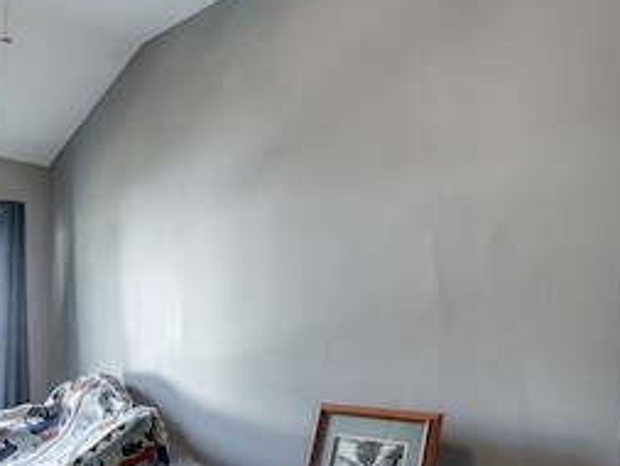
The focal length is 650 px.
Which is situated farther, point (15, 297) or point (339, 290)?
point (15, 297)

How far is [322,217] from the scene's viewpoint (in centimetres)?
284

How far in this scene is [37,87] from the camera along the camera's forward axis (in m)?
3.68

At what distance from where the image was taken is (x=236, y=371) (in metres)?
3.03

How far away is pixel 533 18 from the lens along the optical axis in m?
2.42

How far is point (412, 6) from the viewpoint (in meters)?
2.71

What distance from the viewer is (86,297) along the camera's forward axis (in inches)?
154

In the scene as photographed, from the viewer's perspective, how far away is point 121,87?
3.85 meters

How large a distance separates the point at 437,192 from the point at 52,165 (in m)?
2.83

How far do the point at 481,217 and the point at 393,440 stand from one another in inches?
31.9

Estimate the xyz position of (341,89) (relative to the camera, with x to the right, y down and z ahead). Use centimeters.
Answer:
(9, -55, 287)

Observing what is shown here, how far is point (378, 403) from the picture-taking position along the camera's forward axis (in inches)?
101

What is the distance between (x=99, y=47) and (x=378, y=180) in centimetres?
190

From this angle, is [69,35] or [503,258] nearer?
[503,258]

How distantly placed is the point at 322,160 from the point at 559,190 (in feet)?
3.03

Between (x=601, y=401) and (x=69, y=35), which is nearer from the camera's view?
(x=601, y=401)

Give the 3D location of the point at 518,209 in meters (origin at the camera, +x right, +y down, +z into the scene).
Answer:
(0.61, -0.05, 2.36)

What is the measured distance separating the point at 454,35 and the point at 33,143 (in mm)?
2694

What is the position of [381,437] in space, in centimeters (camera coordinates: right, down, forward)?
(24, 74, 241)

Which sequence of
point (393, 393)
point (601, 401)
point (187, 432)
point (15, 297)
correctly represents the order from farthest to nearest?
point (15, 297) > point (187, 432) > point (393, 393) > point (601, 401)

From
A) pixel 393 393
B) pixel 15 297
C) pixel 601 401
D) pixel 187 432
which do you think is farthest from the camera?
pixel 15 297

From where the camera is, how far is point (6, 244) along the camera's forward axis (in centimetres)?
392

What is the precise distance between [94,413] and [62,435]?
0.65ft
